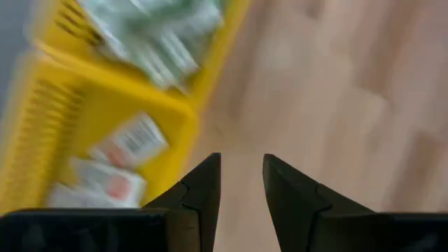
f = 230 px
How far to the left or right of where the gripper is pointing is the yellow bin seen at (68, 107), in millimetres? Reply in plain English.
134 millimetres to the left to line up with the yellow bin seen at (68, 107).
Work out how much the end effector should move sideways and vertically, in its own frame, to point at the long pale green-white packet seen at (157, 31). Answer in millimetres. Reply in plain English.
To center the long pale green-white packet seen at (157, 31) on the tool axis, the gripper moves 57 millimetres to the left and 64 millimetres up.
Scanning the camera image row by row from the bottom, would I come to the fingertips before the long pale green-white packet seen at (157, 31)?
Yes.
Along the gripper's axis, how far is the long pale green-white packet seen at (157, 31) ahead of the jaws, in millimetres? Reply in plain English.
Roughly 71 millimetres.
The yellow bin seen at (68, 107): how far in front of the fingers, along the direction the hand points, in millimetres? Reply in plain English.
Approximately 75 millimetres.
